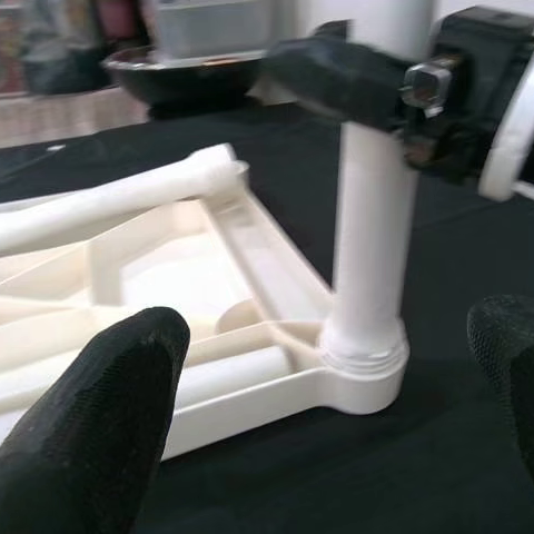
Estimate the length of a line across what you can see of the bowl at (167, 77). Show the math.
Real size: about 26.4 cm
Edges: (109, 71), (250, 88)
Apparent size = sqrt((250 - 109)^2 + (88 - 71)^2) = 142 px
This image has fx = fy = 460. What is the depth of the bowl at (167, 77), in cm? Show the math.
Depth = focal length * real size / apparent size = 460 * 26.4 / 142 = 85.5 cm
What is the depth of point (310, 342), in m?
0.294
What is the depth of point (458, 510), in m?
0.233
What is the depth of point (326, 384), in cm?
27.2
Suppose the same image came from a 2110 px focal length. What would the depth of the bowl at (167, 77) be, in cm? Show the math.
Depth = focal length * real size / apparent size = 2110 * 26.4 / 142 = 392.3 cm
